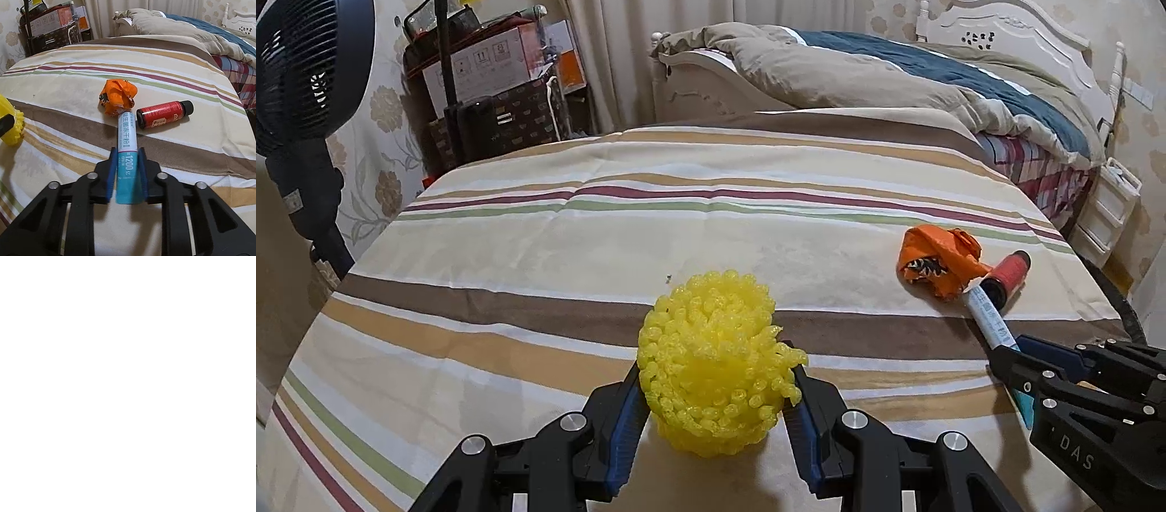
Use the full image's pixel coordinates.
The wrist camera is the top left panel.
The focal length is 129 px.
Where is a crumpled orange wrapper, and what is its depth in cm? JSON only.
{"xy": [118, 97], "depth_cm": 13.1}
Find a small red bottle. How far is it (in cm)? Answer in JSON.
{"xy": [161, 114], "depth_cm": 13.4}
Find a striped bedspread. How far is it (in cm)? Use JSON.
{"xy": [65, 73], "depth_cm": 23.5}
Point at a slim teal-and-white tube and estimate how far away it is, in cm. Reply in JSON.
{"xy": [127, 144], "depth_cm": 12.1}
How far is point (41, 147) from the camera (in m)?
0.130
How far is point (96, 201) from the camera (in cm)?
6.4
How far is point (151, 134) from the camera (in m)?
0.140
